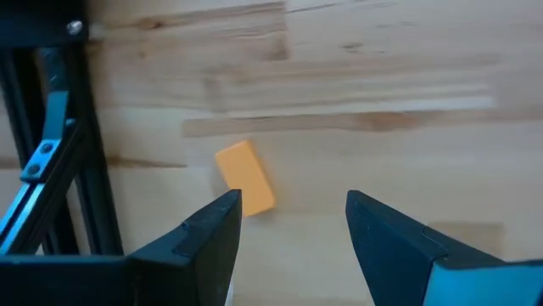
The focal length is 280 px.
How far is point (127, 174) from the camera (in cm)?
26.0
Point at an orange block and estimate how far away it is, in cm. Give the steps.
Pixel: (246, 177)
Endpoints: (229, 146), (262, 212)
Size in the image = √((262 − 229)² + (212 − 146)²) = 74 px
Real size ≈ 6.4 cm
Distance = focal length × real size ÷ size in the image = 280 × 6.4 ÷ 74 = 24.2 cm
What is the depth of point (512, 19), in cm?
18.8
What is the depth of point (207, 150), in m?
0.243
